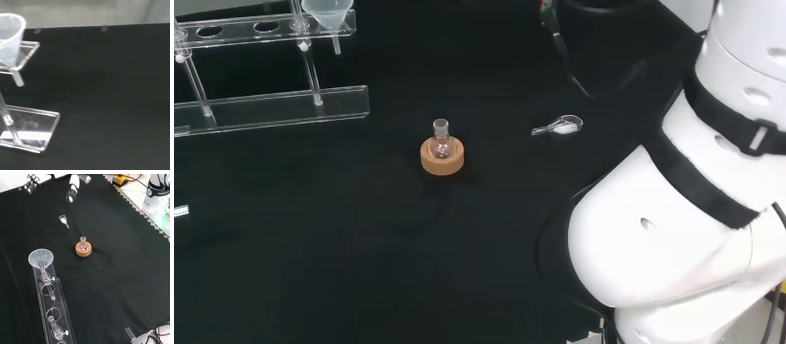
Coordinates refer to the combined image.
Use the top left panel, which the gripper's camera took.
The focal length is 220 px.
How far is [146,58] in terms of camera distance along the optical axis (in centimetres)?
62.2

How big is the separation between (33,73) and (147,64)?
31.3 centimetres

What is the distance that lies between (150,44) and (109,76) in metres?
0.195

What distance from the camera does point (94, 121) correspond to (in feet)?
1.520

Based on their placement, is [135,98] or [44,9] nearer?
[135,98]

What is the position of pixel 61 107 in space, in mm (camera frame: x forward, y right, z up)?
(502, -54, -51)

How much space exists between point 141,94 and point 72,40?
32.8 cm

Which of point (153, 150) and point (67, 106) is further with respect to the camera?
point (67, 106)

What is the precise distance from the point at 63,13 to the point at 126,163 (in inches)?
36.17

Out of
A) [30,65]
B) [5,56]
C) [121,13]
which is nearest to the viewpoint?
[5,56]

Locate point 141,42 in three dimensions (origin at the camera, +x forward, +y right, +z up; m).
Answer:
(0.690, 0.173, 0.131)

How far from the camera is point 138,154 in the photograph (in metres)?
0.396

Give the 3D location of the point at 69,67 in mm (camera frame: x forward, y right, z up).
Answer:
(621, -45, 49)

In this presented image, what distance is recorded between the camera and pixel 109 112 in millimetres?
479

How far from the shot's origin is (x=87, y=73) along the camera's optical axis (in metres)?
0.593

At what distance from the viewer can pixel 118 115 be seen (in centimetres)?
47.0

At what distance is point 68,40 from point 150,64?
0.942 feet

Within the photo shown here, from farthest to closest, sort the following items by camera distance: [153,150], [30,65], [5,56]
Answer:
[30,65] > [153,150] > [5,56]

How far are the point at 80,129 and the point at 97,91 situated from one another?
0.118 meters

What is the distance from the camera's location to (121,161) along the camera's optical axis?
1.274 feet

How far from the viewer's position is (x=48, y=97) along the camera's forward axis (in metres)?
0.532

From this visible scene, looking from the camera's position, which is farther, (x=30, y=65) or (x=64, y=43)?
(x=64, y=43)

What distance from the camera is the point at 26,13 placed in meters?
1.145
